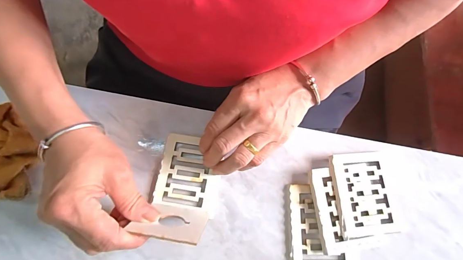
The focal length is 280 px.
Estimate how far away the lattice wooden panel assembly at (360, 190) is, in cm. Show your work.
Endpoints: (355, 153), (371, 236)
Actual span ≈ 8.9 cm
Apparent span = √((371 - 355)² + (236 - 153)²) = 85 px
Distance from the camera = focal length · actual span / apparent span = 280 · 8.9 / 85 = 29.3 cm
